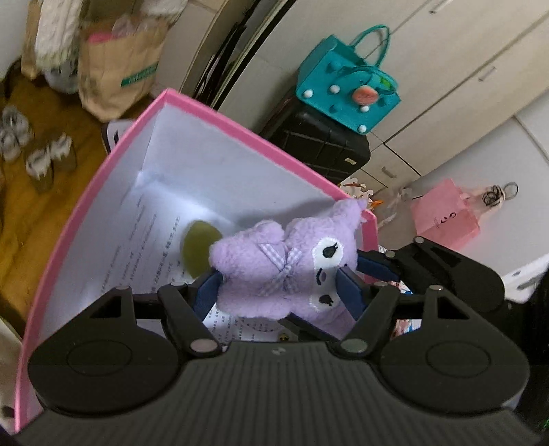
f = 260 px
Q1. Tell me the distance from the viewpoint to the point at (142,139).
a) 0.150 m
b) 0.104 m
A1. a

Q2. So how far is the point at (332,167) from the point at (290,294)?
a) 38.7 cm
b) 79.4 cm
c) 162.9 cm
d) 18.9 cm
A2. b

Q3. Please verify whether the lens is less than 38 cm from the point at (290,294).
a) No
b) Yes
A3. b

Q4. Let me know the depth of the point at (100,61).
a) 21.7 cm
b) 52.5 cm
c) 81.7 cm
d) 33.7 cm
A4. b

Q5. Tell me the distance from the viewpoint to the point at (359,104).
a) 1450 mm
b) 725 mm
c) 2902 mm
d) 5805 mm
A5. b

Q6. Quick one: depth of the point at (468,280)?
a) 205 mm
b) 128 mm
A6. b

